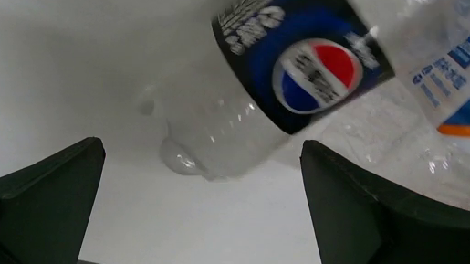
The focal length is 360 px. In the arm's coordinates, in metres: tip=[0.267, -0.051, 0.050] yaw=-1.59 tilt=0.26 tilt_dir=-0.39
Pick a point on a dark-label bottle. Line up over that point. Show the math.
Dark-label bottle: pixel (293, 67)
Going straight down, the gripper lands at: (195, 89)
Offset right in the image ≈ 0.033 m
Offset up in the image ≈ 0.039 m
Image right, in the arm's axes = (cos(yaw), sin(yaw)) = (cos(-1.59), sin(-1.59)) = (-0.019, -1.000)
Image up, in the arm's axes = (-sin(yaw), cos(yaw)) = (1.000, -0.019)
Move = offset right * image right + offset up * image up = 0.033 * (-0.019, -1.000) + 0.039 * (1.000, -0.019) = (0.038, -0.034) m
Goal = tip + move = (0.267, -0.051) + (0.038, -0.034) = (0.305, -0.085) m
Distance to move = sqrt(0.038^2 + (-0.034)^2) = 0.051 m
Lined up before moving (within 0.02 m)? 0.051 >= 0.02, so no
